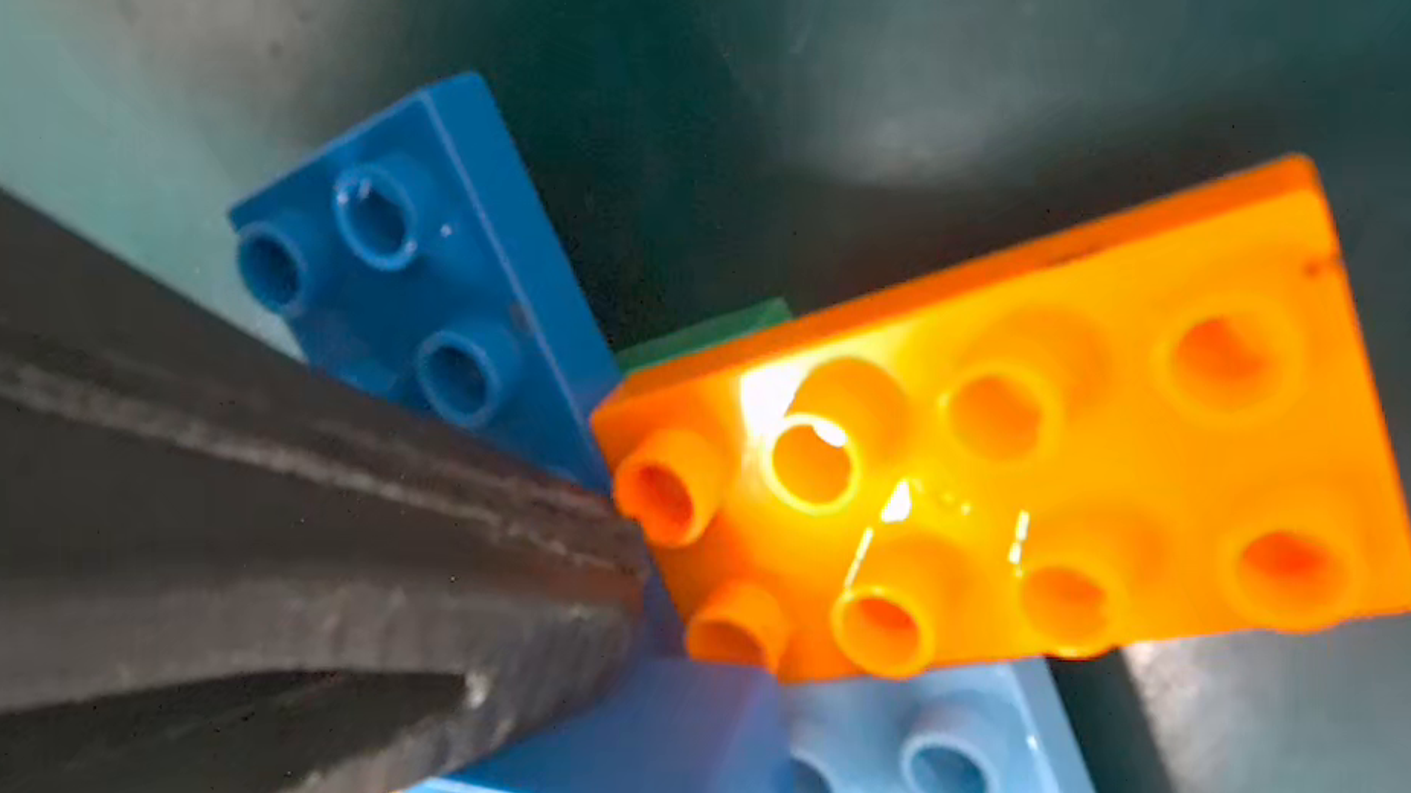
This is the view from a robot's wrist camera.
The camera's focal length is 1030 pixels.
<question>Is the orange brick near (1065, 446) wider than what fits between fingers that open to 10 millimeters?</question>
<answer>yes</answer>
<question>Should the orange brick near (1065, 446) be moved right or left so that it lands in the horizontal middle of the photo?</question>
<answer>left</answer>
